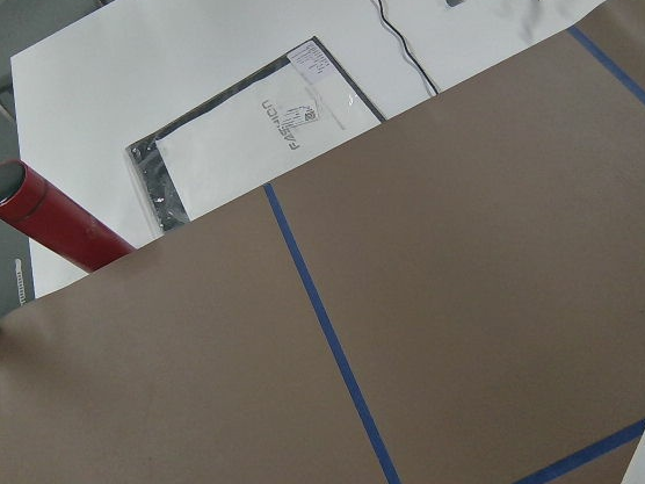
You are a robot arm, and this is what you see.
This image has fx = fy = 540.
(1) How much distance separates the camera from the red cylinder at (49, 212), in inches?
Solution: 23.5 inches
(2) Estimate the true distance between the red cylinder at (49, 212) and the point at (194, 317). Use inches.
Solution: 7.8 inches
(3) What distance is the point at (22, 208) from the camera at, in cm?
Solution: 57.4 centimeters
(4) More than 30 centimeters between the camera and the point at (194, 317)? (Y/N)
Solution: Y
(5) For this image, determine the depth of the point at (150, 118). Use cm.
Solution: 90.9 centimeters
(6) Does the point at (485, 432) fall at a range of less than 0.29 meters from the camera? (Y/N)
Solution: N
